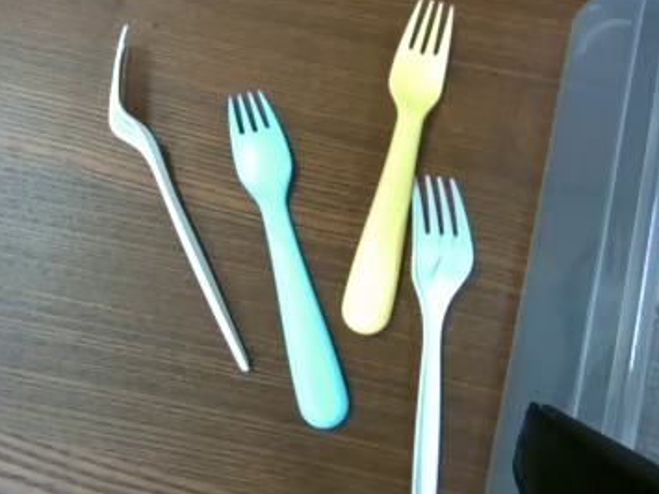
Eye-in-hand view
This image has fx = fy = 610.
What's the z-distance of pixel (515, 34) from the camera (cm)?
Close to 30.9 cm.

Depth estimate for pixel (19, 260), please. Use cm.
Looks like 26.0 cm.

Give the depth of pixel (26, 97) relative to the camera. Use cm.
I'd estimate 26.9 cm.

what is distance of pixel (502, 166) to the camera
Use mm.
Roughly 299 mm.

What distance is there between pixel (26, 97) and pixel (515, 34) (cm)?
Best guess: 24.1 cm.

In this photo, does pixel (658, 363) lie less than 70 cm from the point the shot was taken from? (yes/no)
Yes.

